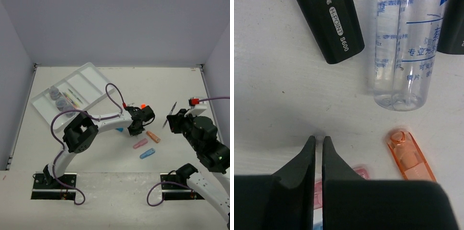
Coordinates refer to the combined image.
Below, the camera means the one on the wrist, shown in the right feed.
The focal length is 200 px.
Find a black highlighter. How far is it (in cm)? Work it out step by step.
Pixel: (329, 24)
Edges: (311, 30), (355, 9)
Size in the image = sqrt((355 - 311)**2 + (30 - 9)**2) = 49 px
Real size ~ 2.5 cm
Depth = focal length * real size / size in the image = 200 * 2.5 / 49 = 10.2 cm
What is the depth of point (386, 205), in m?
0.03
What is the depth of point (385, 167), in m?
0.18
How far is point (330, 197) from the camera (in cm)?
3.3
